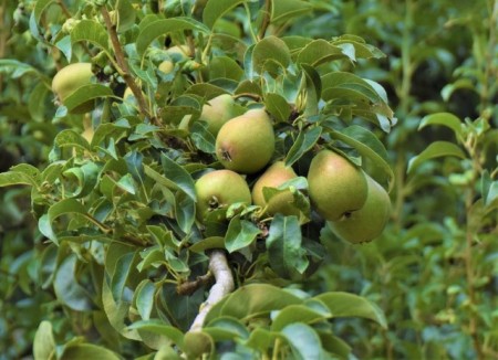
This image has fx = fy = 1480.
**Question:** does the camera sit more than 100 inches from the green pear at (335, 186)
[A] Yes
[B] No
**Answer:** [B]

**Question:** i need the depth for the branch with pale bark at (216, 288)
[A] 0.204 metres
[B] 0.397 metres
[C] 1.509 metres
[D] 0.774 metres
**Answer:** [C]

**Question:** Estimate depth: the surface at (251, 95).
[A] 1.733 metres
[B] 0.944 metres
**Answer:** [A]

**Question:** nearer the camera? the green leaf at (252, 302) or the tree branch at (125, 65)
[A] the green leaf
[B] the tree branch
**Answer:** [A]

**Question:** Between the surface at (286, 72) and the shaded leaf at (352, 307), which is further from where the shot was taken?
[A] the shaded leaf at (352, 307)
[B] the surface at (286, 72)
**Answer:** [B]

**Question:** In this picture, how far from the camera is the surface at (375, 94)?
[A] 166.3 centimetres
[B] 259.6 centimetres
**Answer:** [A]

